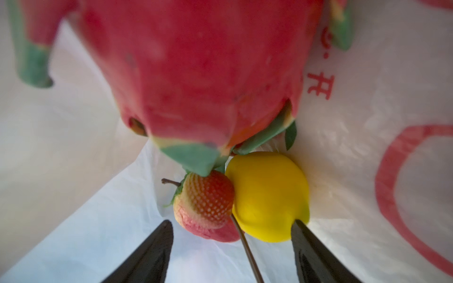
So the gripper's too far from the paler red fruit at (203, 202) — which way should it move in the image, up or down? Up.
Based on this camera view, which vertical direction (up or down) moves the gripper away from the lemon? Down.
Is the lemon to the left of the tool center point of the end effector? Nope.
